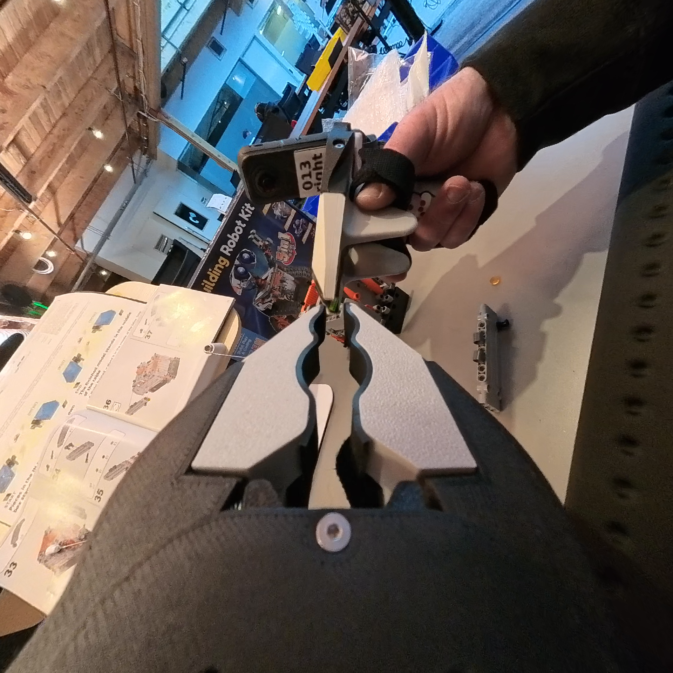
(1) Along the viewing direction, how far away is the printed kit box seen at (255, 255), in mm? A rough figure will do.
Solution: About 510 millimeters.
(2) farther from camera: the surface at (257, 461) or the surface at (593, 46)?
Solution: I'd go with the surface at (593, 46).
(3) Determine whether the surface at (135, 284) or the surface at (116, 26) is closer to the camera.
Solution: The surface at (135, 284) is closest.
